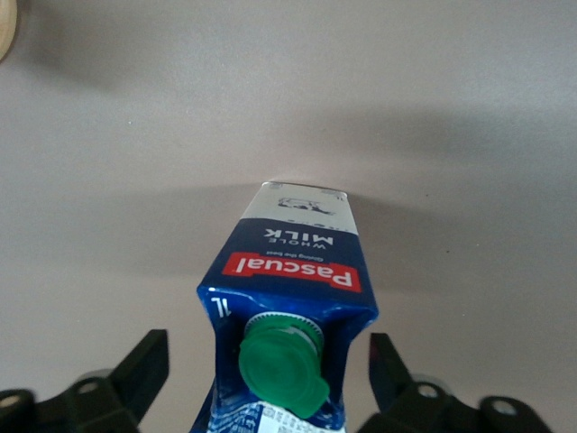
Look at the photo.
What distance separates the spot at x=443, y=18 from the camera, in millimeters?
Its depth is about 262 millimeters.
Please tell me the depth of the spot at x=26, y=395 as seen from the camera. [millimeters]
Around 99 millimeters.
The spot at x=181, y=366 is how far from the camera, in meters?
Close to 0.381 meters.
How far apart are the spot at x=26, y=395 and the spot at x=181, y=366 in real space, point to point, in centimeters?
Looks like 30.5 centimeters.
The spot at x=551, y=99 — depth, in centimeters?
Roughly 27.5 centimeters from the viewpoint.
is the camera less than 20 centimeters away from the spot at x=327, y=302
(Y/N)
Y
